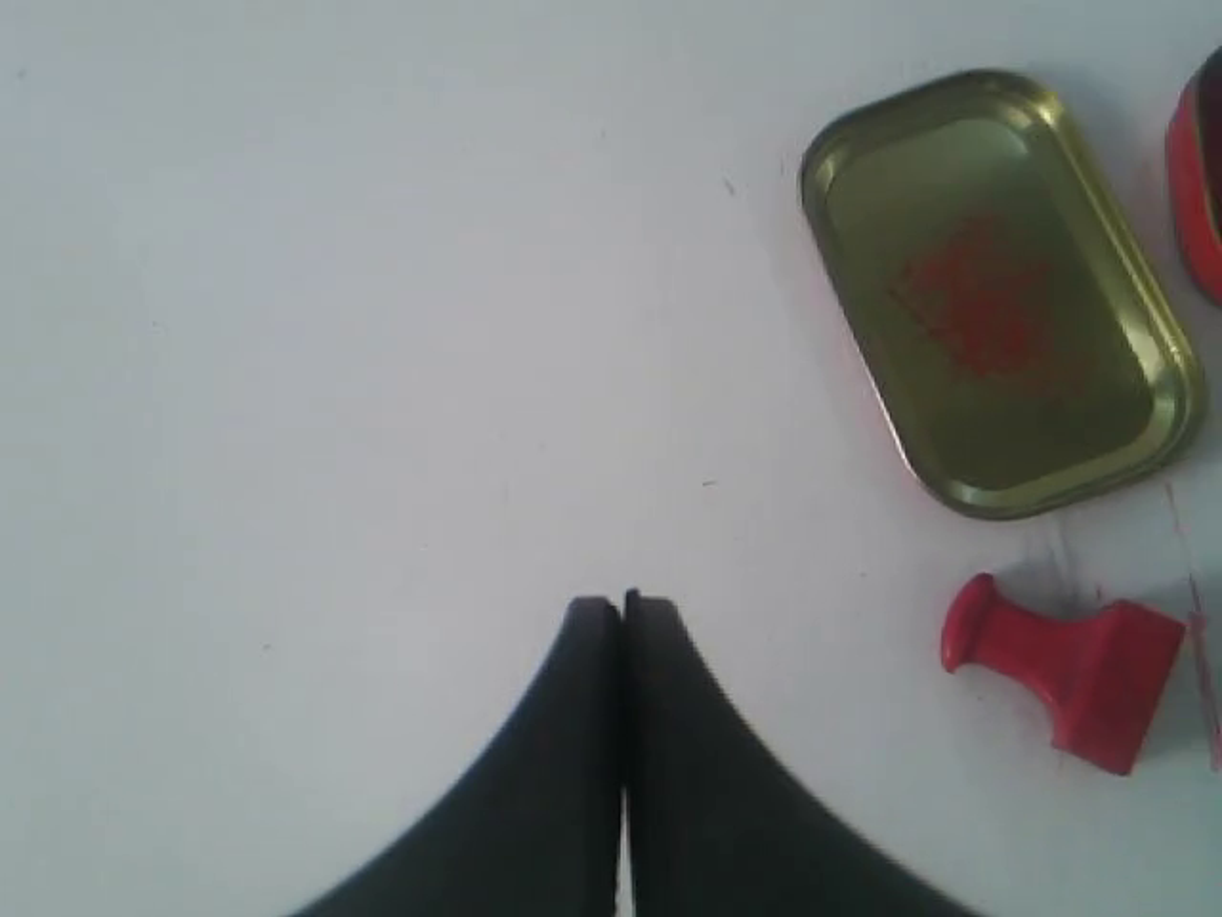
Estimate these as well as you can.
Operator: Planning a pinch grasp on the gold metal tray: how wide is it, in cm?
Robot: 8.6 cm
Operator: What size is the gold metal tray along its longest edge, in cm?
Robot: 13.7 cm
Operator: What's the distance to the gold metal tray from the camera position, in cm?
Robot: 28.5 cm
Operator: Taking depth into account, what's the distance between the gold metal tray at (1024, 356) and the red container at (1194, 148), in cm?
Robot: 7.4 cm
